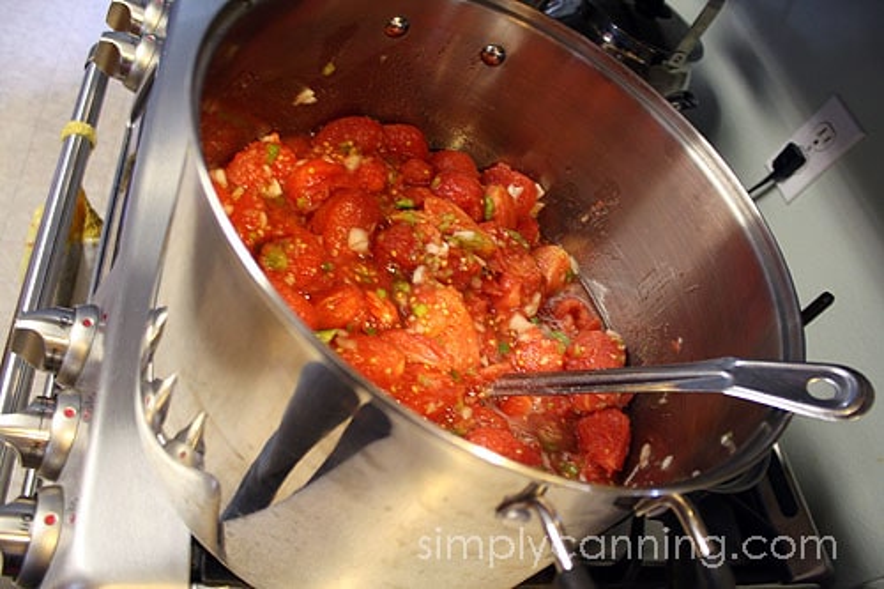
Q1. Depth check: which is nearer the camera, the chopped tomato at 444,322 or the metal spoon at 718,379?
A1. The metal spoon.

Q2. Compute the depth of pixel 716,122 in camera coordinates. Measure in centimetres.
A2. 110 centimetres.

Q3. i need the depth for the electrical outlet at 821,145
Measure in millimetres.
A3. 975 millimetres.

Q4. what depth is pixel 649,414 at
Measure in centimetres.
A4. 89 centimetres.

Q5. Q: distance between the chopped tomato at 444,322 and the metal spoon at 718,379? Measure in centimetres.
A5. 23 centimetres.

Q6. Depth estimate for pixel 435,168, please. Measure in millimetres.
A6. 960 millimetres.

